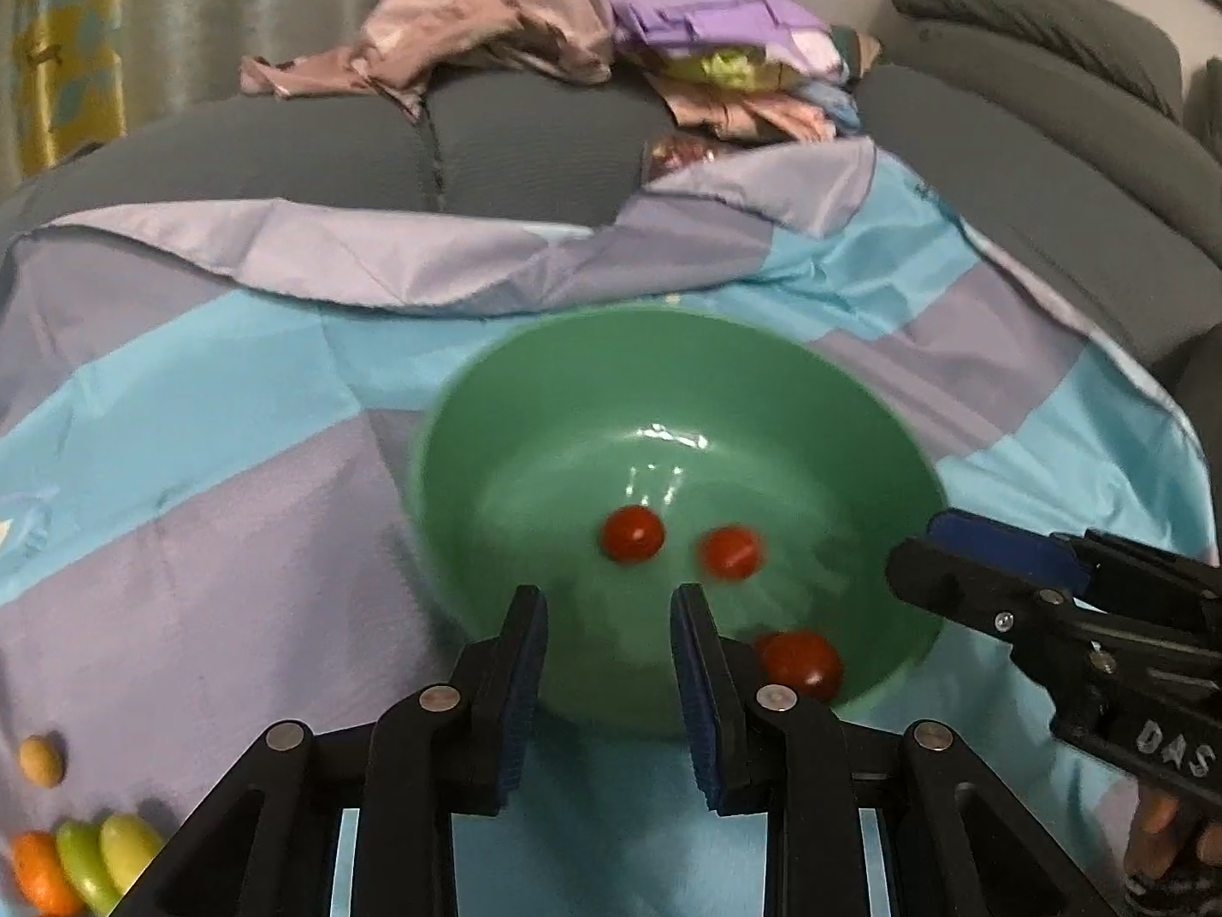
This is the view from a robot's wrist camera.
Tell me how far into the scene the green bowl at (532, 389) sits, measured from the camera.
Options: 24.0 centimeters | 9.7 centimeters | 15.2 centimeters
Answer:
24.0 centimeters
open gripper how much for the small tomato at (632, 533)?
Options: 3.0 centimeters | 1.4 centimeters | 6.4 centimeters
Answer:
3.0 centimeters
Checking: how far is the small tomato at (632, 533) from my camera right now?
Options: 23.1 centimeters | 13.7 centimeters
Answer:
23.1 centimeters
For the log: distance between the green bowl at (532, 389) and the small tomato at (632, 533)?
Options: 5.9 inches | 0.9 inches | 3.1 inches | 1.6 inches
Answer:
3.1 inches
